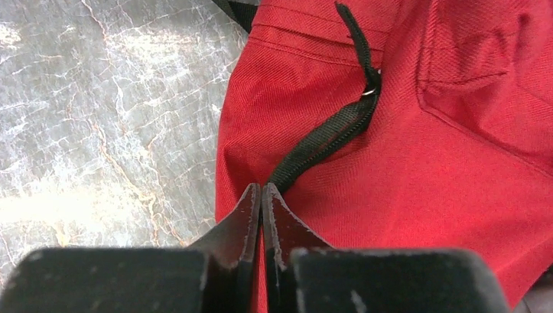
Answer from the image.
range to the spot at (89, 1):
0.207 metres.
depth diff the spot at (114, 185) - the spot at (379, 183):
0.050 metres.
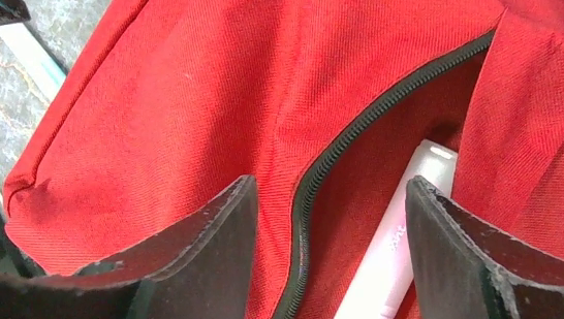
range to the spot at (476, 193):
0.155 metres.
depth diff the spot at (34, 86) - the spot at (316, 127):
0.272 metres.
